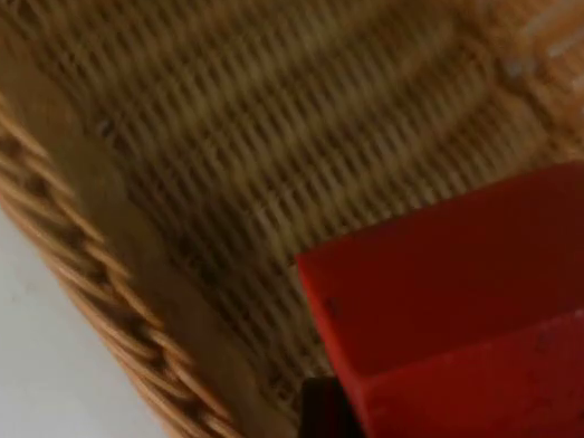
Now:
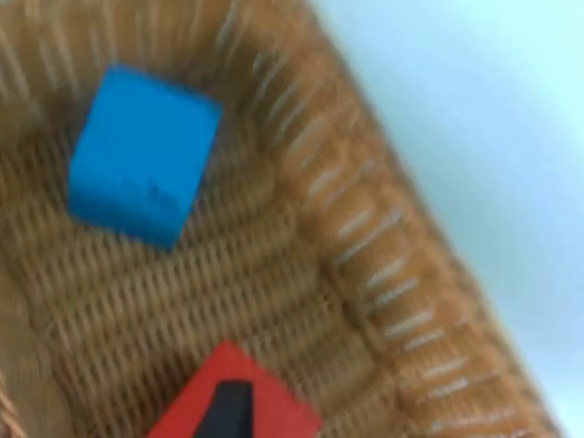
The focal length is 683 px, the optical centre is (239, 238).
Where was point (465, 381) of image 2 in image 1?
out of view
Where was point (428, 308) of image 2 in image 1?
out of view
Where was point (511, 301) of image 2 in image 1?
out of view
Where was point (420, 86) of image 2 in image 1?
out of view
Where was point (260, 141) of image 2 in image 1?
out of view
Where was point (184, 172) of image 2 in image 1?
out of view
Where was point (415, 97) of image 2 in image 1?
out of view
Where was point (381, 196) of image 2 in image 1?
out of view
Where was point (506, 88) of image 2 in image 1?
out of view
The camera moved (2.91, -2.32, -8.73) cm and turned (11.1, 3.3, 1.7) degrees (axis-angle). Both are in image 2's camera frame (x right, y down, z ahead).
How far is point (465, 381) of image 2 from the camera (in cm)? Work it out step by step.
Match in image 1: out of view, so can't triangulate
Estimated depth ≈ 29.2 cm
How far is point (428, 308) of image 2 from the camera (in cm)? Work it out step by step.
Match in image 1: out of view, so can't triangulate
Estimated depth ≈ 29.6 cm
